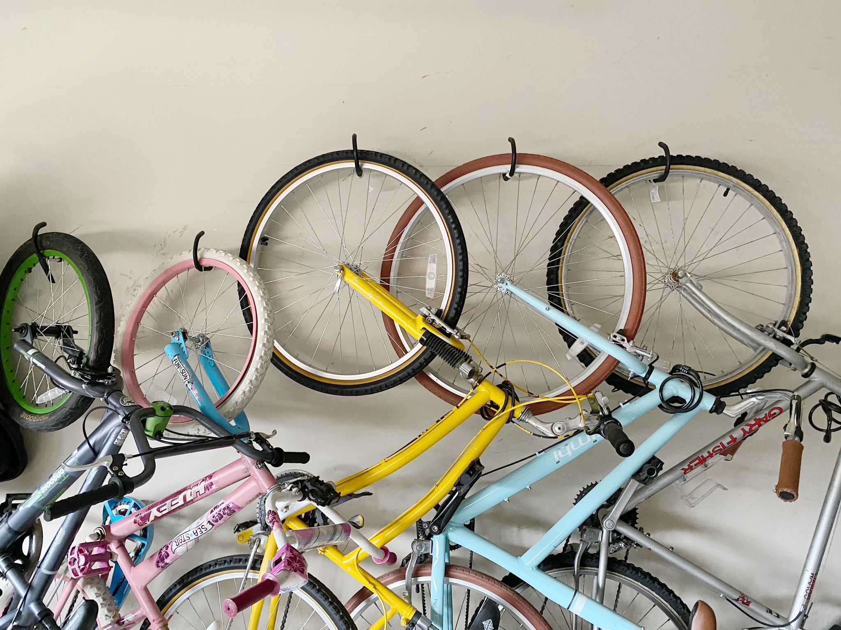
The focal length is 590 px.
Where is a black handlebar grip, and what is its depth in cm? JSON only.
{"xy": [82, 501], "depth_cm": 103.7}
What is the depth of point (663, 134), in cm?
158.0
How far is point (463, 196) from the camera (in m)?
1.57
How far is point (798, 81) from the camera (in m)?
1.57
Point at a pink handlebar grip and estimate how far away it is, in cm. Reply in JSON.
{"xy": [251, 596], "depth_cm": 93.4}
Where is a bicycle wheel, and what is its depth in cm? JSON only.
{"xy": [524, 262], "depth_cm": 157.5}
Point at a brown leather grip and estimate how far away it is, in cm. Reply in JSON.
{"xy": [790, 470], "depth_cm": 116.2}
